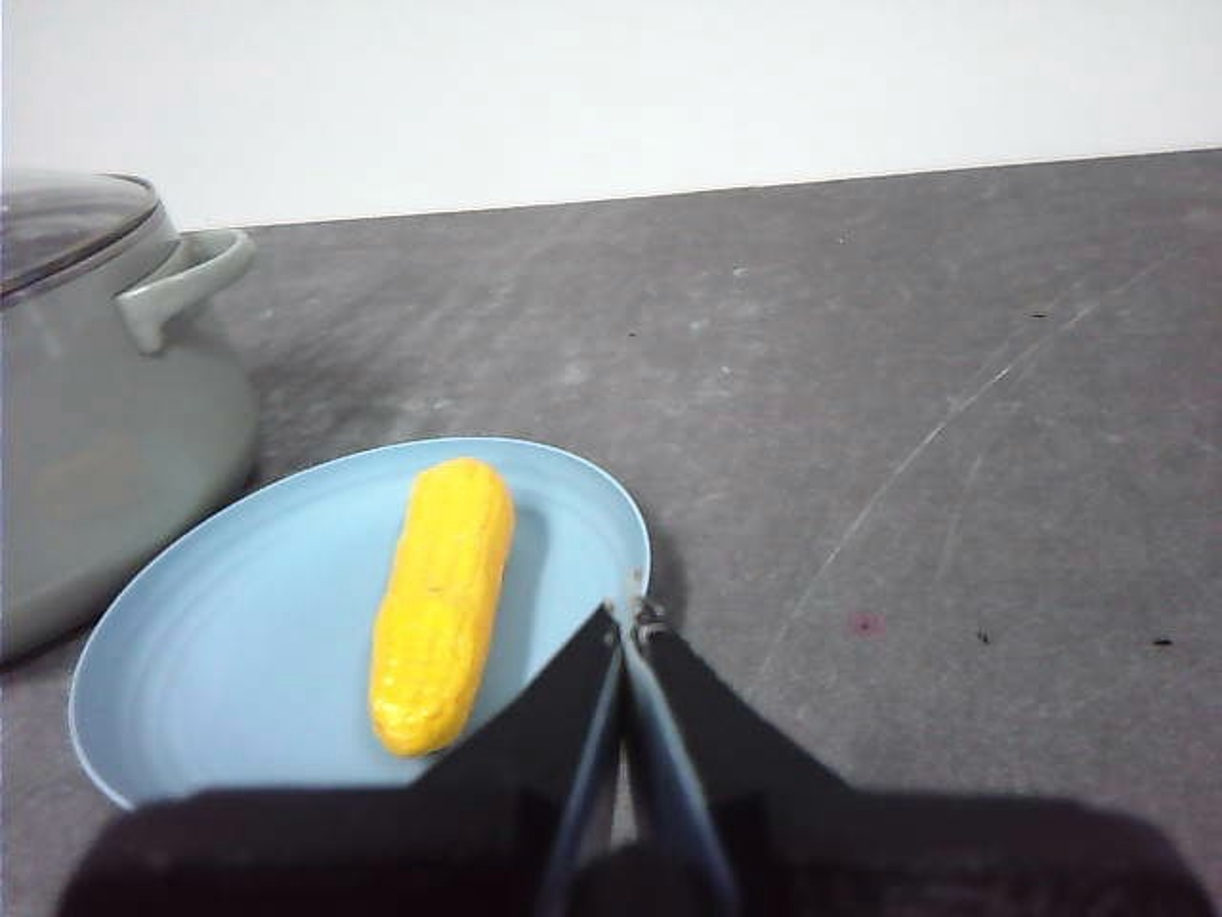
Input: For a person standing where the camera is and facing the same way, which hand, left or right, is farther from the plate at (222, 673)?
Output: right
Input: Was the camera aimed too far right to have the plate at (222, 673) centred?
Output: yes
